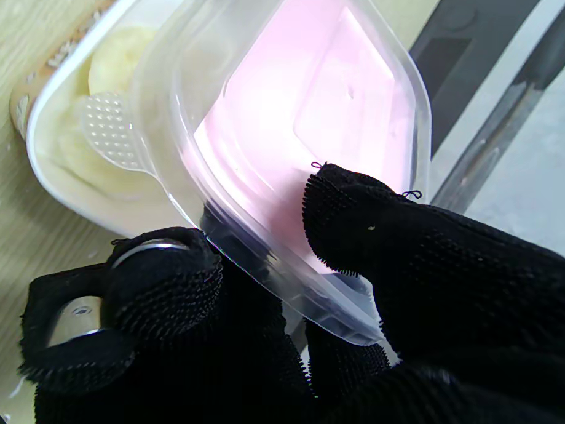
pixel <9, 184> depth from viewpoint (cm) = 17.8
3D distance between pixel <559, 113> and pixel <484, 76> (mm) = 91
